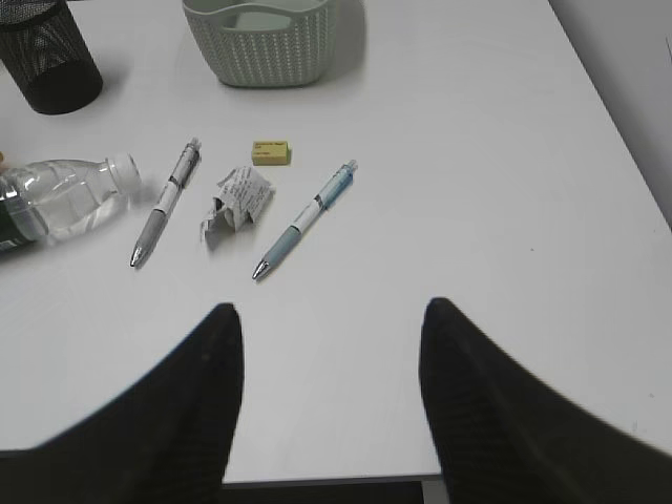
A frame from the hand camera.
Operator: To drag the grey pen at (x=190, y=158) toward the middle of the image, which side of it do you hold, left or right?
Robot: Right.
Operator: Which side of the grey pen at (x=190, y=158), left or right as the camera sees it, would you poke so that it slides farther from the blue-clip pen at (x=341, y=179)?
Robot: Right.
